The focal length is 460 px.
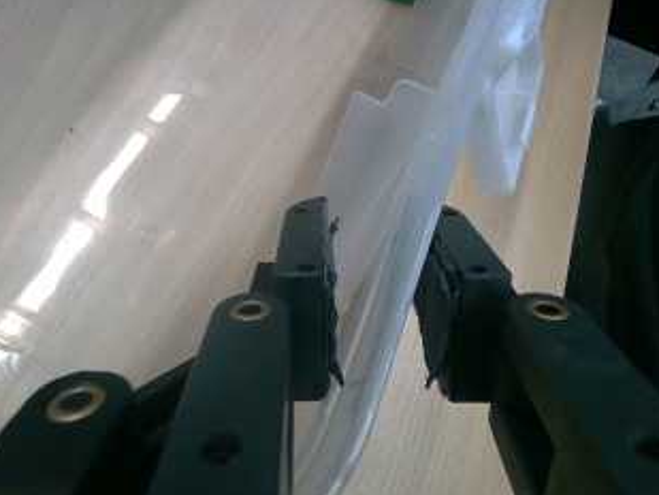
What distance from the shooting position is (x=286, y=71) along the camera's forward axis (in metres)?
0.220

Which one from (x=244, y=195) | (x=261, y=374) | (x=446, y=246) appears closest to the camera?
(x=261, y=374)

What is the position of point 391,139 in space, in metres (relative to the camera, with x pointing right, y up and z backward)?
(0.012, 0.021, -0.091)

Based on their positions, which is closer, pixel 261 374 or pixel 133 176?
pixel 261 374

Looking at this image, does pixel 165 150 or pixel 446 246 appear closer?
pixel 446 246

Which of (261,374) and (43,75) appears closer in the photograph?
(261,374)

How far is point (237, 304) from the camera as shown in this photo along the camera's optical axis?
78 millimetres

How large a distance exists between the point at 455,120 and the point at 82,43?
187 mm

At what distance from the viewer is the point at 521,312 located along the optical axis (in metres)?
0.073

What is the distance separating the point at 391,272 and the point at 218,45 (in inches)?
7.08

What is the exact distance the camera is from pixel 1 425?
14.1 centimetres

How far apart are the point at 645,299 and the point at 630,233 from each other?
0.040 m

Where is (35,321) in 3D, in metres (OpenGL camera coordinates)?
(-0.097, -0.024, -0.154)

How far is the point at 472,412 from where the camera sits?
17.5 centimetres

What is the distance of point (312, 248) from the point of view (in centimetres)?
8.8

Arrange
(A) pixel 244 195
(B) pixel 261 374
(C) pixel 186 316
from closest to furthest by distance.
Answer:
1. (B) pixel 261 374
2. (C) pixel 186 316
3. (A) pixel 244 195

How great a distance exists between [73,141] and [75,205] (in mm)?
29

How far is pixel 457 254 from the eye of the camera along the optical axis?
85mm

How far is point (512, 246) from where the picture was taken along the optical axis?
0.209 metres

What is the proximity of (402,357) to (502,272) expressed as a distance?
0.106 m

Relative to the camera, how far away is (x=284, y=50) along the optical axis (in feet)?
0.740

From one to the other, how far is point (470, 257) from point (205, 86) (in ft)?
0.537

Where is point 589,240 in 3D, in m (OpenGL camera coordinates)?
(0.140, 0.004, -0.245)
